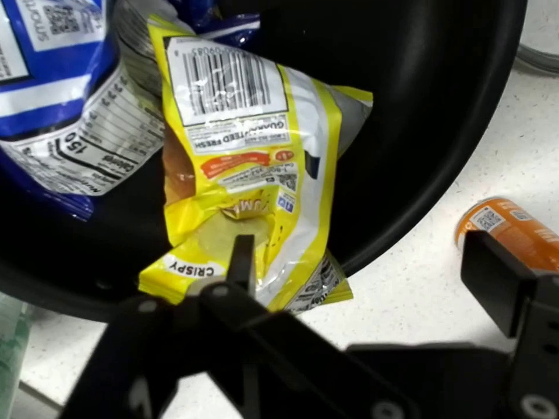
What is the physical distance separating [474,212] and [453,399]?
284 mm

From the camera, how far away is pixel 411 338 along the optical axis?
1.366 feet

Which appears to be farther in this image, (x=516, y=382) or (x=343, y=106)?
(x=343, y=106)

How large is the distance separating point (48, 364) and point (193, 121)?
24.4 cm

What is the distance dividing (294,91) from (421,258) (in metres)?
0.233

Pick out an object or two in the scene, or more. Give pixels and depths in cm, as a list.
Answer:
- orange can (539, 242): 29.0 cm
- yellow snack bag (253, 134): 17.1 cm

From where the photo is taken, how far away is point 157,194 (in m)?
0.247

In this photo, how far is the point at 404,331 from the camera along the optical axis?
1.333 ft

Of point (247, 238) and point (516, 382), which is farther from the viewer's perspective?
point (247, 238)

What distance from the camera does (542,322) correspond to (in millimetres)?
90

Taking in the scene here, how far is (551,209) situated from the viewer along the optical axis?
368 millimetres

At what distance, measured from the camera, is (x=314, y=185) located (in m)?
0.182

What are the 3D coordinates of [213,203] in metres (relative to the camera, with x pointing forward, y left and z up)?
(0.189, 0.029, 0.003)

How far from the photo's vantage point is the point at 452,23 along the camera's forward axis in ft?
0.723

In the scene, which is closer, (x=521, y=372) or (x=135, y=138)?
(x=521, y=372)

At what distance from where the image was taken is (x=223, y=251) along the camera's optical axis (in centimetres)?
18.9

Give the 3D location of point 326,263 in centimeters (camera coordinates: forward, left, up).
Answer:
(22.7, -2.5, -2.9)

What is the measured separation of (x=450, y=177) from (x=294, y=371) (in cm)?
18.6
